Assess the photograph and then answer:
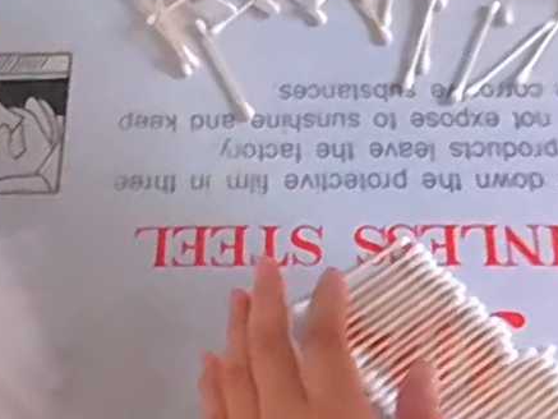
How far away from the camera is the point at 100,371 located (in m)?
0.372

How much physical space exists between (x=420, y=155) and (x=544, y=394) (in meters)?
0.137

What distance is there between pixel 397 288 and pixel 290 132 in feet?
0.344

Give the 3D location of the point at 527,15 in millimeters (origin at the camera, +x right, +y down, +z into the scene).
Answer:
(141, -109, 465)

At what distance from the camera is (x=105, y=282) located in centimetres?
39.4

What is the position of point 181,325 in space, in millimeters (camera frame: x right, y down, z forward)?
(-47, 57, 386)

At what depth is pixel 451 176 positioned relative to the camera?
0.425 metres

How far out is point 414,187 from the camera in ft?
1.387

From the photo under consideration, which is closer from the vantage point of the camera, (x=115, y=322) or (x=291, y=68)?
(x=115, y=322)

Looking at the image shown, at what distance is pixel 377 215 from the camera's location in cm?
41.5

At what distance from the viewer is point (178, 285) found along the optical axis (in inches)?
15.62

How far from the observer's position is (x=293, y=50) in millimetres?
458

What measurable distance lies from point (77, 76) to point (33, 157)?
0.056 meters

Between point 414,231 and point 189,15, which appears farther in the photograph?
point 189,15

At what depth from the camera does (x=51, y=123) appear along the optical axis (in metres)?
0.439

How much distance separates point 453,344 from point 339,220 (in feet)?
0.278

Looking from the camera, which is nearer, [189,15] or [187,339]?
[187,339]

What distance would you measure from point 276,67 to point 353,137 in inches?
2.39

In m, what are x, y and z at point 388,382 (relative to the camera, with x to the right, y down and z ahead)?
(0.052, 0.081, 0.375)

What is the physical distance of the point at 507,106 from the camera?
444mm

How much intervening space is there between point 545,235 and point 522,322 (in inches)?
1.96
